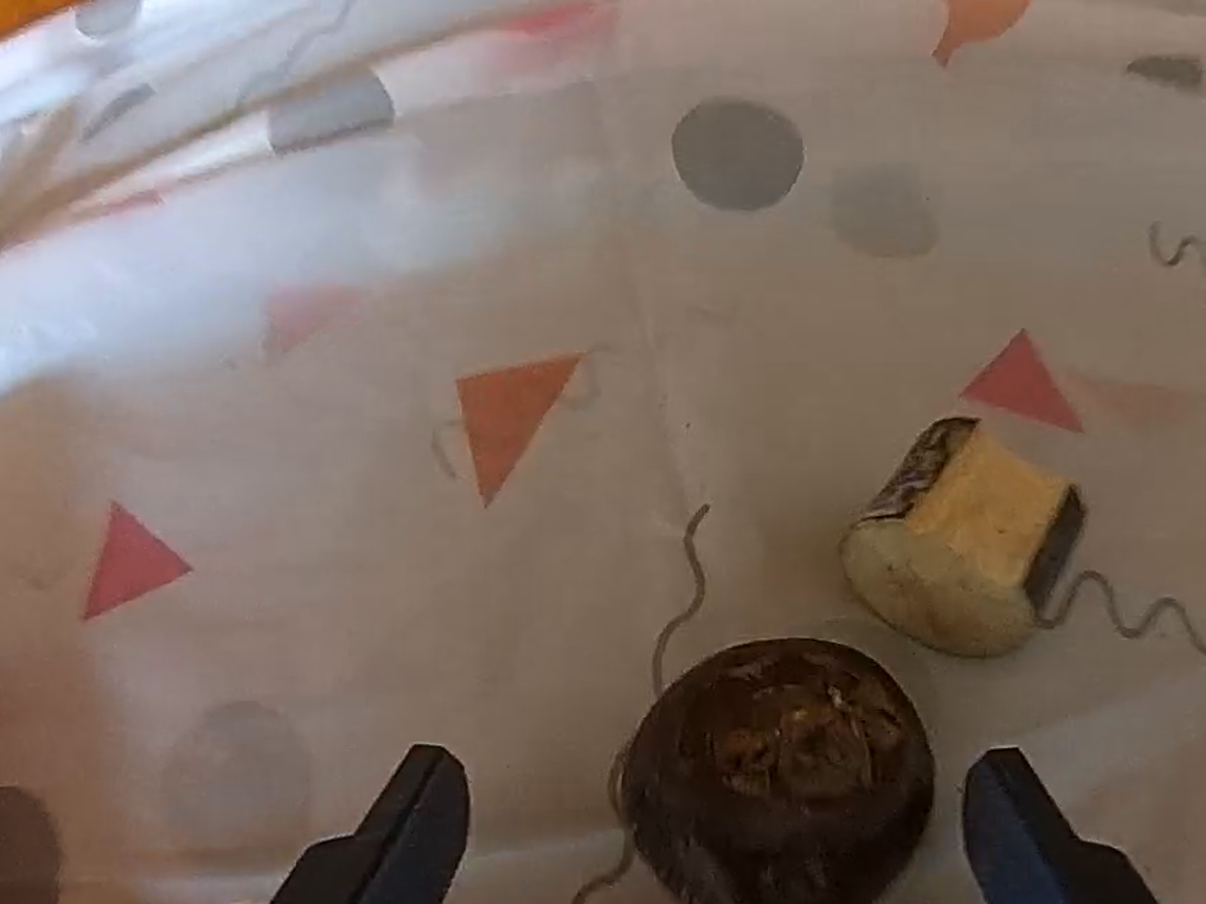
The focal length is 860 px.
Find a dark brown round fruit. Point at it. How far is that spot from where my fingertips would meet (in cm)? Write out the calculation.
Where the fingertips would meet: at (712, 751), depth ≈ 13.1 cm
Dark brown round fruit: at (778, 780), depth ≈ 10.9 cm
Ahead = object depth − fingertip depth = 10.9 − 13.1 = -2.2 cm
Right of the fingertips ≈ 0.9 cm
Down from the fingertips ≈ -0.2 cm
Distance = √(ahead² + right² + down²) = √((-2.2)² + 0.9² + (-0.2)²) = 2.4 cm
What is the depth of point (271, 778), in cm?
12.3
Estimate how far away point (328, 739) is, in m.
0.128
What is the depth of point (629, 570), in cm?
14.6
